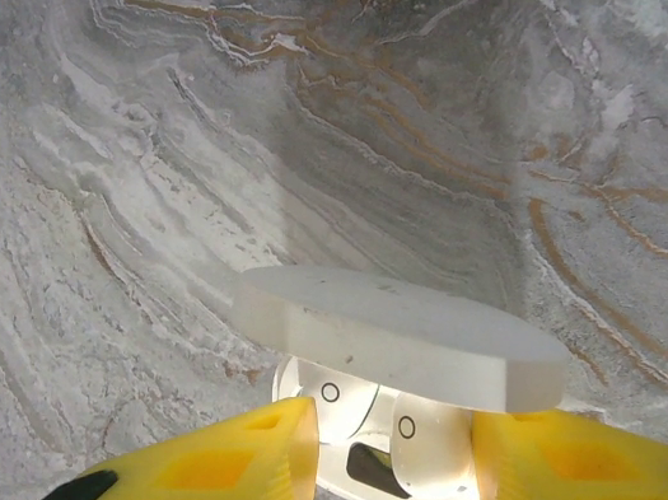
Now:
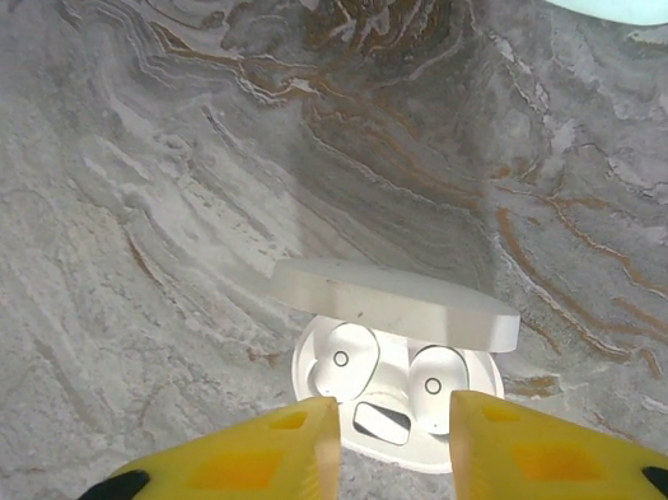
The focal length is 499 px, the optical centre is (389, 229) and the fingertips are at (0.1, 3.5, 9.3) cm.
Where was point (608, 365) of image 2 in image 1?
out of view
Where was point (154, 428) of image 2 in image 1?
[118, 448]
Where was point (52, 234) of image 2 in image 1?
[0, 221]
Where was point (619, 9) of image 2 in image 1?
out of view
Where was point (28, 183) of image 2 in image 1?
out of view
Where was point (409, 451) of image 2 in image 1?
out of view
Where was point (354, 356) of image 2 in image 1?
[346, 392]
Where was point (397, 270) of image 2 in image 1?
[402, 283]
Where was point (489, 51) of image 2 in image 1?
out of view
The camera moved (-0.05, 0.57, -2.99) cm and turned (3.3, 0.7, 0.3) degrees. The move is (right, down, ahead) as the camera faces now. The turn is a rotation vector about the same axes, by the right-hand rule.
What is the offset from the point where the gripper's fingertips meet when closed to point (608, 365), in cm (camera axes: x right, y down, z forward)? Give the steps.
Match in image 1: out of view, so can't triangulate
Depth by eye ≈ 13.3 cm
Right of the camera = (x − centre x) × depth / focal length = (608 − 389) × 13.3 / 499 = 5.8 cm
Down from the camera = (y − centre y) × depth / focal length = (365 − 229) × 13.3 / 499 = 3.6 cm
From the fingertips = (right, down, depth) − fingertips = (5.8, 3.6, 13.3) − (0.1, 3.5, 9.3) = (5.7, 0.1, 4.0) cm
Is that point where the fingertips would close? no
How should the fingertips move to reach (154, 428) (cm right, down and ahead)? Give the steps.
Match in image 1: (118, 448)
Lens distortion: small
Without the rotation = (118, 448) rotated by (-3.3, -0.7, -0.3) degrees = (104, 486)
Parallax in y = 486 − 428 = 58 px
Pixels from centre = 486 − 229 = 257 px
Depth = (focal length × move down − pixels from centre × move ahead) / parallax = (499 × 0.57 − 257 × (-2.99)) / 58 = (284.43 − (-768.43)) / 58 = 1052.86 / 58 = 18.2 cm
Right of the camera = (x − centre x) × depth / focal length = (154 − 389) × 18.2 / 499 = -8.6 cm
Down from the camera = (y − centre y) × depth / focal length = (428 − 229) × 18.2 / 499 = 7.3 cm
From the fingertips = (right, down, depth) − fingertips = (-8.6, 7.3, 18.2) − (0.1, 3.5, 9.3) = (-8.7, 3.8, 8.9) cm
Is that point where the fingertips would close? no
